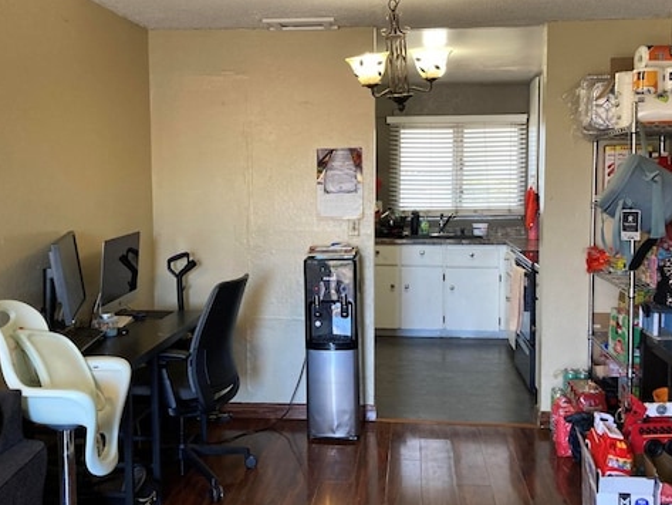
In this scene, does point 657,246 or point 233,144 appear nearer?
point 657,246

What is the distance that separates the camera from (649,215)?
3.02 metres

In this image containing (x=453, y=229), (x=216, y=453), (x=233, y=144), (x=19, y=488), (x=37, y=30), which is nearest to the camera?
(x=19, y=488)

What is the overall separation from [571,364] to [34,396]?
2921mm

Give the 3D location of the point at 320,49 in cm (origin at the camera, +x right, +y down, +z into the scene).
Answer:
(-9, -118, 402)

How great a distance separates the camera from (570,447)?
11.7 ft

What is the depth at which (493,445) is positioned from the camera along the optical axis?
12.4ft

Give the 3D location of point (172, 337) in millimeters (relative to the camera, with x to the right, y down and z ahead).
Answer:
(-750, 390, 3207)

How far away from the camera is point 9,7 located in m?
2.71

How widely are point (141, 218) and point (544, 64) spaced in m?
2.45

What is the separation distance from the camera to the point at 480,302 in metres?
6.13

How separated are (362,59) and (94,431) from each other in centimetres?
191

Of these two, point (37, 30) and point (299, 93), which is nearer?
point (37, 30)

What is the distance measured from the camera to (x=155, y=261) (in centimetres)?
426

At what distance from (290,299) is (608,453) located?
2120 mm

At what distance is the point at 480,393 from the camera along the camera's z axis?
4728 millimetres

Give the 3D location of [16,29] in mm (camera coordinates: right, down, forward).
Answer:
(-1275, -890, 2758)

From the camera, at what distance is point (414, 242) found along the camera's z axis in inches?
239

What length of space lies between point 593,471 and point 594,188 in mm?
1751

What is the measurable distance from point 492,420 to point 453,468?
0.79m

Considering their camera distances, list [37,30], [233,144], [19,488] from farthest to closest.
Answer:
[233,144], [37,30], [19,488]

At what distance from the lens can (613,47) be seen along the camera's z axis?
3.80m

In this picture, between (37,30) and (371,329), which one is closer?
(37,30)
